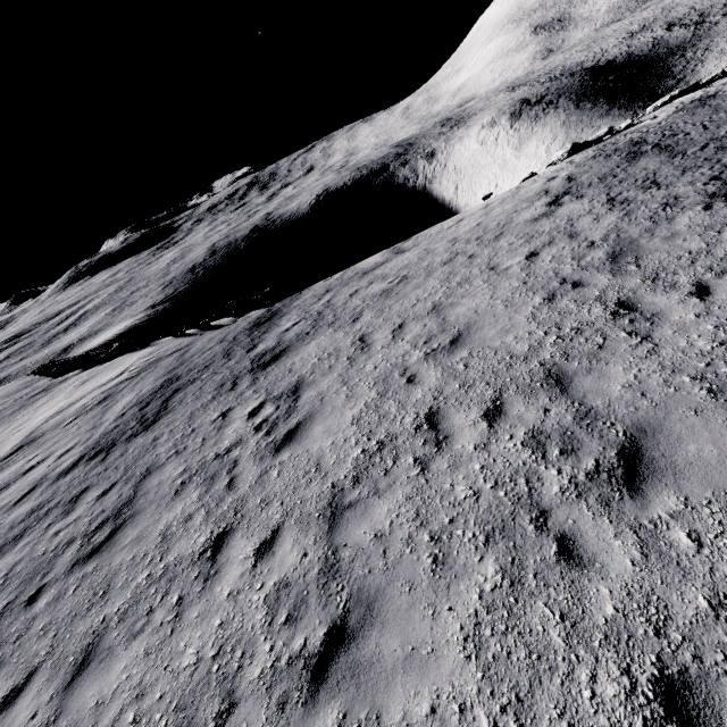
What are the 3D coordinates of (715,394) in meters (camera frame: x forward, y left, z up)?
(4.60, -4.45, -0.40)

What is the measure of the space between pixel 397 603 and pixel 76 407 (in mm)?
17326

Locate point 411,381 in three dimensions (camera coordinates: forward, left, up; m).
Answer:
(7.42, -0.99, -0.36)

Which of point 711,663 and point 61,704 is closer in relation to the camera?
point 711,663

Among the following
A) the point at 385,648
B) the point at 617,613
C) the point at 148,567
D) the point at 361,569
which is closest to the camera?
the point at 617,613

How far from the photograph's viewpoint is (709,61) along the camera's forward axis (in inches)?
2313

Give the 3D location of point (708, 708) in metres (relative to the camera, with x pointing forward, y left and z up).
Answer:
(2.70, -2.56, -2.56)

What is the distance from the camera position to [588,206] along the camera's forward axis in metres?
10.7

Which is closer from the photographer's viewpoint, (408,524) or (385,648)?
(385,648)

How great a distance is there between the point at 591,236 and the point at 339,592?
974cm

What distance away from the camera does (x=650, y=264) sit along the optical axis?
7.29m

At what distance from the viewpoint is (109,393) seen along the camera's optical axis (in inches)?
604

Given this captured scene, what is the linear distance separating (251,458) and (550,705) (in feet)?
19.7

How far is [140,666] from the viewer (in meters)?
4.83

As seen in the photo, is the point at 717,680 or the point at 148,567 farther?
the point at 148,567

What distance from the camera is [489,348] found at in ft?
23.8

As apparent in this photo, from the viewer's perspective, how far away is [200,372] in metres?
12.9

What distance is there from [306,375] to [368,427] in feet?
10.6

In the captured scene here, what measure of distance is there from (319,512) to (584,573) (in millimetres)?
3538

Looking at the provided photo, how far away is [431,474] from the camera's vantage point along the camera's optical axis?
5.39m

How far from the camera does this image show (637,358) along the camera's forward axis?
218 inches

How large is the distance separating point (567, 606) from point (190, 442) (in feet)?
27.8

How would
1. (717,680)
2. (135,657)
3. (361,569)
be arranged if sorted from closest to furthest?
(717,680) < (361,569) < (135,657)
